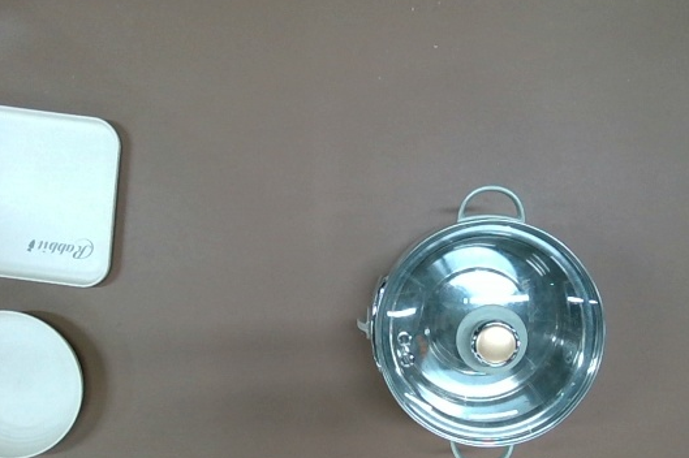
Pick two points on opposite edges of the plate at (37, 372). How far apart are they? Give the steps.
Real span ~ 18.1 cm
Opposite edges: (37, 319), (37, 454)
Span in pixels = 454 - 319 = 135 px
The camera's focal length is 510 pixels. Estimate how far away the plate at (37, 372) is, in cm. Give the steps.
Distance = focal length * real span / span in pixels = 510 * 18.1 / 135 = 68.4 cm
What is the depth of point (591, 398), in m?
0.67
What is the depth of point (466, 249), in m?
0.60
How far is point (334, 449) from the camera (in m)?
0.68
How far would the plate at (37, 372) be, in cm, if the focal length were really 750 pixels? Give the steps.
Distance = focal length * real span / span in pixels = 750 * 18.1 / 135 = 100.6 cm
